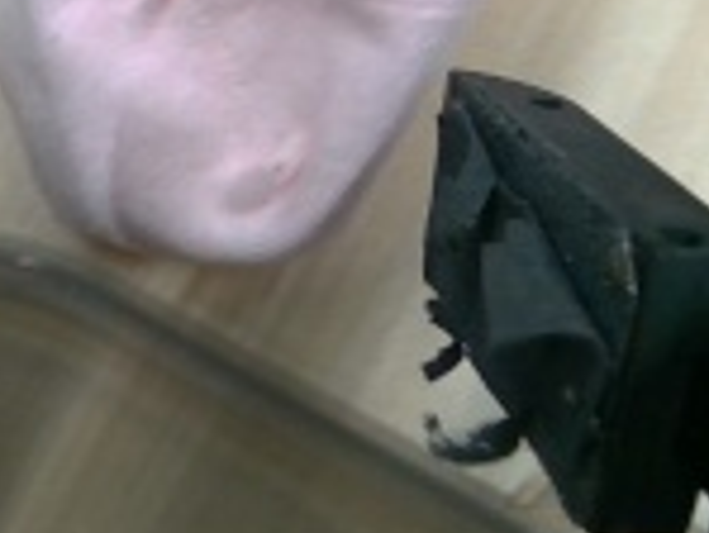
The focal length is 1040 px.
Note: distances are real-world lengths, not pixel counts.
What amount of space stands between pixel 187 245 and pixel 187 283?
1.4 centimetres

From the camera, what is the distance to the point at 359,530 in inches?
5.43

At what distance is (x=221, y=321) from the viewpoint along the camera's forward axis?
0.141 m

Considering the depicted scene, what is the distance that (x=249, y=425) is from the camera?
0.139m

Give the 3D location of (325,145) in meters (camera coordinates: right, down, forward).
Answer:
(-0.004, -0.015, 0.127)

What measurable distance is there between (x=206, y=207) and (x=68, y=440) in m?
0.038

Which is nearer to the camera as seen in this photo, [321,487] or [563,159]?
[563,159]

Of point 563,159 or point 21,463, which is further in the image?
point 21,463

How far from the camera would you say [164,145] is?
123mm

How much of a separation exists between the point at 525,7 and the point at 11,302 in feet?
0.275

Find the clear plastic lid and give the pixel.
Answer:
(240, 530)

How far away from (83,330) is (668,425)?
0.275ft

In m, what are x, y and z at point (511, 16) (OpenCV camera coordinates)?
(0.022, -0.036, 0.152)

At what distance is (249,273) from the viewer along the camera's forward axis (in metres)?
0.143

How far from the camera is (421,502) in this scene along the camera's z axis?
13.9 centimetres

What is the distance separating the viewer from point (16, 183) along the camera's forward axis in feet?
0.466

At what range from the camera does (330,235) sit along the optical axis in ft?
0.474
